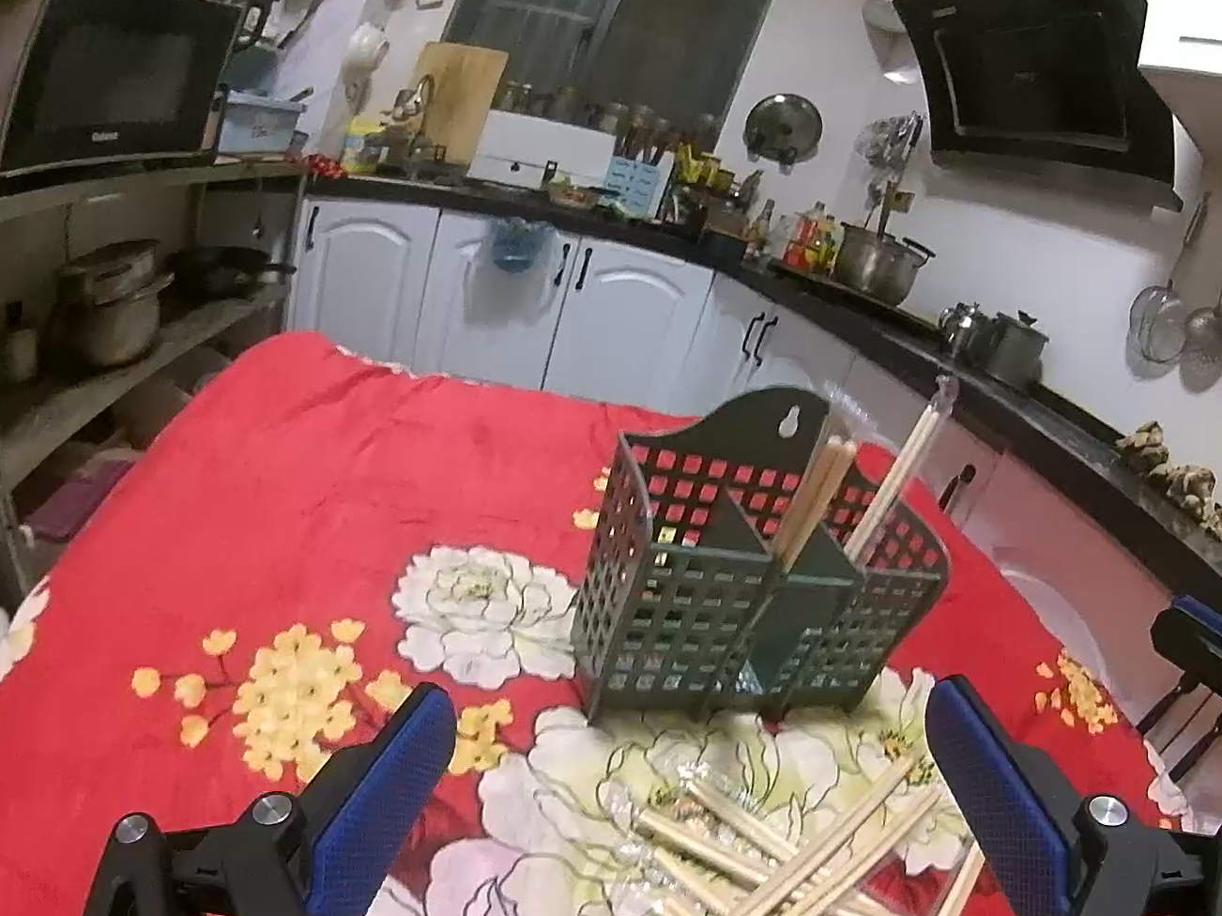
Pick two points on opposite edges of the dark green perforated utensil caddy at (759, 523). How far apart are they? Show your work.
Physical span ≈ 17.5 cm
Edge pixels: (758, 391), (761, 712)
Apparent span = sqrt((761 - 758)^2 + (712 - 391)^2) = 321 px
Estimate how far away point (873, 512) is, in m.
0.34
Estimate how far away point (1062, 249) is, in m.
1.06
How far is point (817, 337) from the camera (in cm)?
108.4
